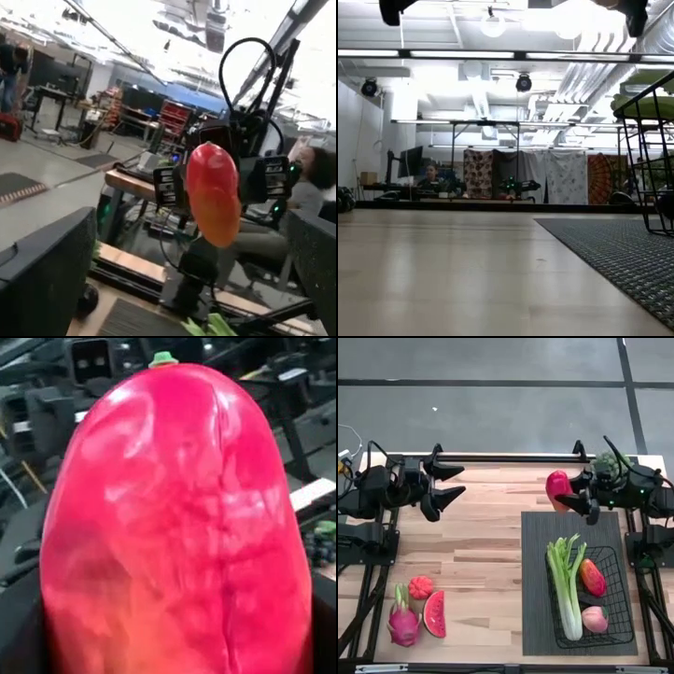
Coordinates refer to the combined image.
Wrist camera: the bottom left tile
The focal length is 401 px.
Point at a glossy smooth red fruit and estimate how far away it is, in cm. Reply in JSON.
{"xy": [175, 548], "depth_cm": 7.1}
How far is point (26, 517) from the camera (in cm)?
148.9
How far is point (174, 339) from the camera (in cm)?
352.3
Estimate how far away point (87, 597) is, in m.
0.07
